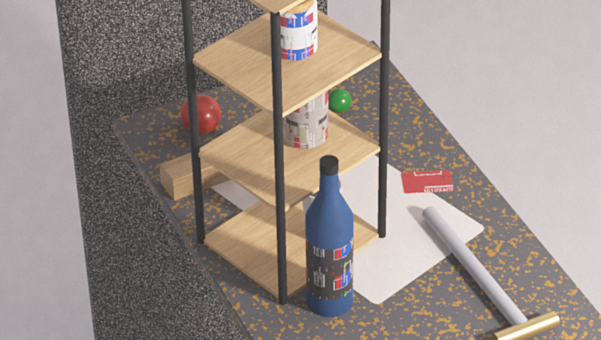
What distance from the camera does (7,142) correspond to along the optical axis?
198.71 inches

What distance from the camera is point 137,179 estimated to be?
160.21 inches

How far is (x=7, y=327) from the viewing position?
456.2 cm

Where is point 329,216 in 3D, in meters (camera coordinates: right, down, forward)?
(0.045, 0.072, 3.128)

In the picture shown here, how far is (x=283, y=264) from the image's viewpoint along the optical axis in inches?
126.81

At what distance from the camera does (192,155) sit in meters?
3.27

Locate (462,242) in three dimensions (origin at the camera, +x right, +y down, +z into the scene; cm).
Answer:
(26.8, 12.0, 335.2)

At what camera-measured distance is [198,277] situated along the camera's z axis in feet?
14.18

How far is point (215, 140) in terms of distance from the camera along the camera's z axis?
328.5cm

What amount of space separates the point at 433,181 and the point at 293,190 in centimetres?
39.3

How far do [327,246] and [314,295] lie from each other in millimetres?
118

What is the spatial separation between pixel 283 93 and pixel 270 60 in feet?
0.27

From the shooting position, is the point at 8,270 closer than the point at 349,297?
No

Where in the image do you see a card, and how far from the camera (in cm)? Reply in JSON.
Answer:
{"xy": [427, 181], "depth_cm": 350.2}

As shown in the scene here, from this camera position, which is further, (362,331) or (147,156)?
(147,156)

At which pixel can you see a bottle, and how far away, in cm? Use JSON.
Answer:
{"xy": [329, 246], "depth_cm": 315.5}

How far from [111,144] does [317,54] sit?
93.9 centimetres

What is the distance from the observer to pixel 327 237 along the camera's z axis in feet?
10.31

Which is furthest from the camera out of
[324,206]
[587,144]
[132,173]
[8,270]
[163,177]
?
[587,144]
